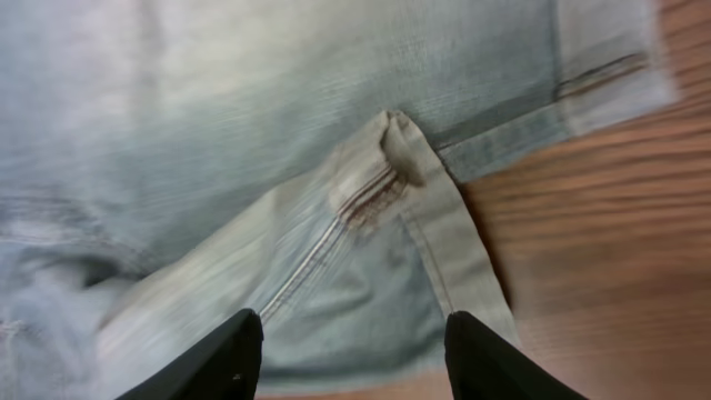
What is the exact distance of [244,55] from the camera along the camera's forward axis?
209 millimetres

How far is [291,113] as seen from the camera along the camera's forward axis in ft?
0.685

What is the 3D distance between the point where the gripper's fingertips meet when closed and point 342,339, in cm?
15.1

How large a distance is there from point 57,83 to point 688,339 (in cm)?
41.4

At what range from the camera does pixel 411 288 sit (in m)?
0.211

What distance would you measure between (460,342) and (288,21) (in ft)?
0.599

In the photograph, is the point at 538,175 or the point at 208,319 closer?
the point at 538,175

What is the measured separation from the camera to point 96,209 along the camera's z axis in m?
0.274

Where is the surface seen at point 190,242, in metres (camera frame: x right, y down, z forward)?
(-0.114, 0.031, 0.254)

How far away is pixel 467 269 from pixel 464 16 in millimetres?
130

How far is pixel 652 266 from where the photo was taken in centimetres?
17.3

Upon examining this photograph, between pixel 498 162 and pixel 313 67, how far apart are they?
111mm

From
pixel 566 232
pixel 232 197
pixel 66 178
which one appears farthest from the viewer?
pixel 66 178

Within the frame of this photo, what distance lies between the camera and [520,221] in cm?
18.6

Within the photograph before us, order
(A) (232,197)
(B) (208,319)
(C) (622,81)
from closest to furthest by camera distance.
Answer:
1. (C) (622,81)
2. (B) (208,319)
3. (A) (232,197)

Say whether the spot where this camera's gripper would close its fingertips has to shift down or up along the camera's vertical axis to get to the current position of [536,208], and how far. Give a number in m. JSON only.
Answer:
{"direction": "up", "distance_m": 0.030}

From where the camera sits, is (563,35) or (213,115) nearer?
(563,35)

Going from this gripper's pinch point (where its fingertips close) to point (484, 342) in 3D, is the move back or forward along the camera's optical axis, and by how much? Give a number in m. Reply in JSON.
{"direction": "back", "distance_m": 0.022}

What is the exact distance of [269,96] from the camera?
0.210 m

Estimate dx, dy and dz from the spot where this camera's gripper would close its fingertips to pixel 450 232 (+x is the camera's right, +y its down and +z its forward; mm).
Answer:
(53, -16, 101)

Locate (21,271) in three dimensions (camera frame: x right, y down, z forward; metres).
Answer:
(-0.296, 0.066, 0.320)

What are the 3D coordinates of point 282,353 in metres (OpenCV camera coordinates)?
(-0.049, 0.108, 0.251)

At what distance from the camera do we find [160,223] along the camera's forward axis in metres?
0.258

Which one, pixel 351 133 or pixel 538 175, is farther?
pixel 351 133

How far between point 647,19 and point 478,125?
79 mm

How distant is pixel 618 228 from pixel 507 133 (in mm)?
70

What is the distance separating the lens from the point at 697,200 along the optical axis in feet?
0.529
